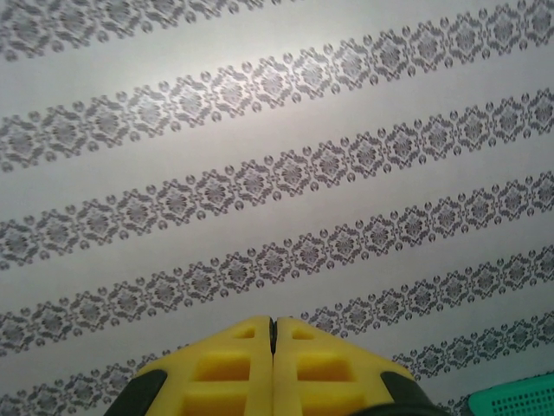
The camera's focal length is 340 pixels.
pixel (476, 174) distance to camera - 0.55 metres
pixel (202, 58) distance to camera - 0.47 metres
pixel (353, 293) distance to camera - 0.58 metres
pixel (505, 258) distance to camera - 0.59 metres
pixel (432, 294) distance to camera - 0.60 metres
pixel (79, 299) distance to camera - 0.52 metres
